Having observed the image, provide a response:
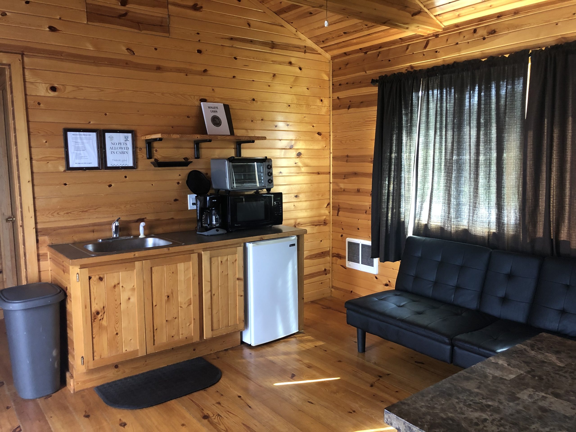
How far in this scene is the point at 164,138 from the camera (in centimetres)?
343

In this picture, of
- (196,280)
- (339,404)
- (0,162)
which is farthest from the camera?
(0,162)

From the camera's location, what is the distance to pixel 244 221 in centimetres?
375

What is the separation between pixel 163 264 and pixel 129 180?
2.60ft

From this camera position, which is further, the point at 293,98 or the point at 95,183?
the point at 293,98

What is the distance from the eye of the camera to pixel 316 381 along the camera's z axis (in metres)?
3.08

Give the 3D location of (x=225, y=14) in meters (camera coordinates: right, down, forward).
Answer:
(-0.53, -1.72, 3.97)

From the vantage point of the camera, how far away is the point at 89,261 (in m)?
2.82

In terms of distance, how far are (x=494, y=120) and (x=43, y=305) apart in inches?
128

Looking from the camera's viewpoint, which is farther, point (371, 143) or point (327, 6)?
point (371, 143)

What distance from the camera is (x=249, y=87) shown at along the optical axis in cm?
421

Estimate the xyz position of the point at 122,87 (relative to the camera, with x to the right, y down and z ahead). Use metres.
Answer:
(-1.23, -0.95, 3.46)

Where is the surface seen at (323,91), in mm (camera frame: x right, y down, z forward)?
(367, -1279, 4793)

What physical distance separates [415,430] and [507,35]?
9.77ft

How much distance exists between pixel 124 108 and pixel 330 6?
5.45 ft

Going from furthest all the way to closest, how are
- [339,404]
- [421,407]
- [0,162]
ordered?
[0,162] > [339,404] > [421,407]

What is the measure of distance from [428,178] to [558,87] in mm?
1168

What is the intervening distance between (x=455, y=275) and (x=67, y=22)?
325cm

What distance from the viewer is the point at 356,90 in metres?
4.50

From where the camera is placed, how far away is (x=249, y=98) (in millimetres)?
4215

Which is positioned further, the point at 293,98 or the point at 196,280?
the point at 293,98

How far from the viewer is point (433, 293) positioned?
347 centimetres

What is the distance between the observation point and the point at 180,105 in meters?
3.77
